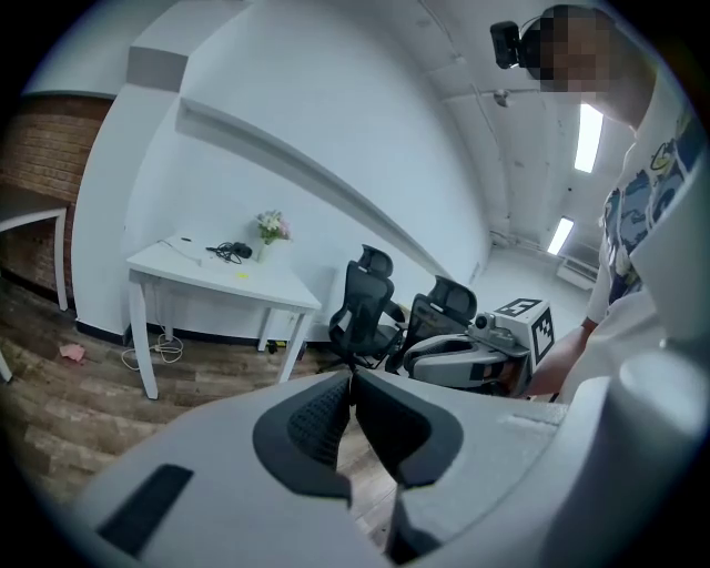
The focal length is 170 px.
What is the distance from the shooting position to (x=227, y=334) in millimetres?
1139

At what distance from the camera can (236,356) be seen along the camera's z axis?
1105 mm

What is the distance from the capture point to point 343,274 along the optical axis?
1.61m

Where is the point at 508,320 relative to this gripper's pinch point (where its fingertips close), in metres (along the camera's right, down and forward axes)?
(0.184, -0.008, 0.054)

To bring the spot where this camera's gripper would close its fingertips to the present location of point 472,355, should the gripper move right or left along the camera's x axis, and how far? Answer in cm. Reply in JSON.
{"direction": "right", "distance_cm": 12.2}

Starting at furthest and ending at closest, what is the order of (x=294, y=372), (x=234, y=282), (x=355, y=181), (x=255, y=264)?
1. (x=294, y=372)
2. (x=355, y=181)
3. (x=255, y=264)
4. (x=234, y=282)

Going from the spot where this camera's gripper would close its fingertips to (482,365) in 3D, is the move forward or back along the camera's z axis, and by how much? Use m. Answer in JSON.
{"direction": "forward", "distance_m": 0.032}

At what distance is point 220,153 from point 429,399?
1373 millimetres

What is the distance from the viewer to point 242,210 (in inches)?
36.62

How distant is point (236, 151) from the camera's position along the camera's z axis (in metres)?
0.76

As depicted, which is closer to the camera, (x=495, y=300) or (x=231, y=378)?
(x=231, y=378)

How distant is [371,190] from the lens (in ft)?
4.15

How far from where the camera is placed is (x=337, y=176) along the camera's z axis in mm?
1070

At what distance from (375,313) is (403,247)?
1100mm

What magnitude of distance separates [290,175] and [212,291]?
0.93 meters

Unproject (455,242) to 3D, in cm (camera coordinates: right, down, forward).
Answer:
(162.8, -66.7, 243.6)

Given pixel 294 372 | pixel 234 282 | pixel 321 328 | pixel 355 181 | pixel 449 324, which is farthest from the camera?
pixel 321 328

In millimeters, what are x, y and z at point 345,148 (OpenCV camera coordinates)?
(-65, -985, 1023)

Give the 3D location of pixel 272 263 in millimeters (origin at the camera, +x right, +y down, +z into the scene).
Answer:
(-608, -149, 1163)

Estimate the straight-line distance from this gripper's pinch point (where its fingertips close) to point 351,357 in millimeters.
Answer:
1535

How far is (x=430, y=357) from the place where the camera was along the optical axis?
0.534ft

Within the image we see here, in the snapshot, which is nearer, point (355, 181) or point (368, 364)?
point (355, 181)

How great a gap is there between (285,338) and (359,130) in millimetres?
1906

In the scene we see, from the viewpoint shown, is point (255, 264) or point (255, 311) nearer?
point (255, 264)

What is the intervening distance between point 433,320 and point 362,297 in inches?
21.32

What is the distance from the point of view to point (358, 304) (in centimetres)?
130.1

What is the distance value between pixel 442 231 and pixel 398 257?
30.53 inches
